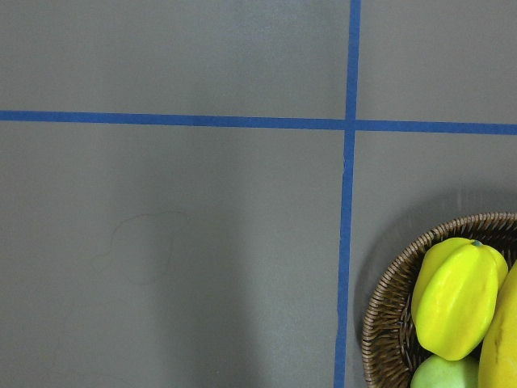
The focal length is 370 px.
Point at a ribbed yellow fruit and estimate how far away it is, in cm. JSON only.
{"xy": [458, 300], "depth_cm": 28.7}
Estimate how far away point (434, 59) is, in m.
0.35
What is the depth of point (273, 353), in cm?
36.7
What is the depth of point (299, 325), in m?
0.37
